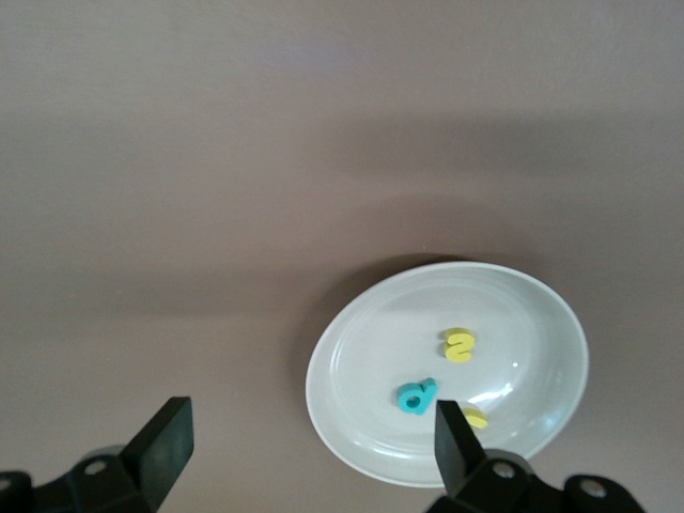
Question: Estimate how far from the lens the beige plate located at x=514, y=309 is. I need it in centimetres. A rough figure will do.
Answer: 28 centimetres

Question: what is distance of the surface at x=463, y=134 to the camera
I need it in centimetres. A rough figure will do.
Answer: 25 centimetres

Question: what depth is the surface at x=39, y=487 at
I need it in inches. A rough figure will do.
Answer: 4 inches

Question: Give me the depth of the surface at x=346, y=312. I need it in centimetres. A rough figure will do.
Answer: 26 centimetres

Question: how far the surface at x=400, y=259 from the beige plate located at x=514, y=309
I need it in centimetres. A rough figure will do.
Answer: 9 centimetres

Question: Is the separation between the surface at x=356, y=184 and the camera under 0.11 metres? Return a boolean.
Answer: false

